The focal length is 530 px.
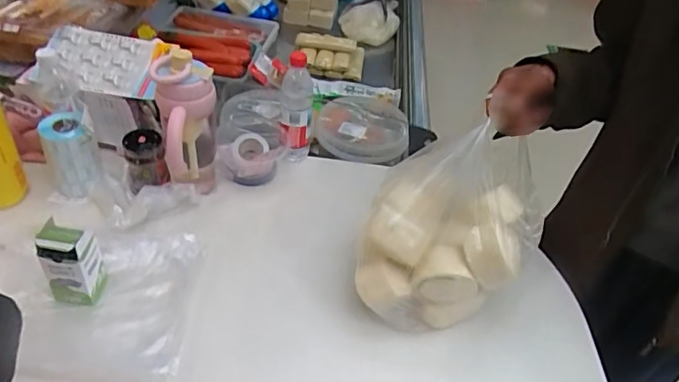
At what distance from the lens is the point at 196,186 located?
39.76 inches

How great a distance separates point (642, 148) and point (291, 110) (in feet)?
2.03

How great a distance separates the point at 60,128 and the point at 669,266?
107.4 centimetres

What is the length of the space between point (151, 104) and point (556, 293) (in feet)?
2.49

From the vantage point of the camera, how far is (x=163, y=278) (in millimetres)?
848

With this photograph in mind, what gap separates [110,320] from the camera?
31.17 inches

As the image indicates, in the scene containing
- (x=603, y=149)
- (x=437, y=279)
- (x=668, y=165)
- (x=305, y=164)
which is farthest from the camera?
(x=305, y=164)

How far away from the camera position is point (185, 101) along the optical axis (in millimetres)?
866

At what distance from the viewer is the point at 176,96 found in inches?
33.95

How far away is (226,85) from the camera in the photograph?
5.042ft

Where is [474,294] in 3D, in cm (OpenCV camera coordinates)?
(19.9, 15.2, 78.6)

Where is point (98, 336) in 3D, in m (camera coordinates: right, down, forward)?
(-0.346, 0.209, 0.768)

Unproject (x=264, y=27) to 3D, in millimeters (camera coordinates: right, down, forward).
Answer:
(-283, -617, 2019)

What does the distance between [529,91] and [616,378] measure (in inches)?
24.35

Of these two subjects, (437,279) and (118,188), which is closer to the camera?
(437,279)

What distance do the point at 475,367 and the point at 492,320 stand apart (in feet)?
0.26

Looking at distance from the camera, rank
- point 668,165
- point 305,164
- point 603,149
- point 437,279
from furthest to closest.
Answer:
1. point 305,164
2. point 603,149
3. point 668,165
4. point 437,279

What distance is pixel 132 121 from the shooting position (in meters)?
1.01

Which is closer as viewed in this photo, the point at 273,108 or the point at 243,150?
the point at 243,150

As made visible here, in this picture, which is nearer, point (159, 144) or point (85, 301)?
point (85, 301)

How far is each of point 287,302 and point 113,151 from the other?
19.43 inches

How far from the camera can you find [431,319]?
2.703ft

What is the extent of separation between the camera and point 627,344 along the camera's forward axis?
1.01 meters
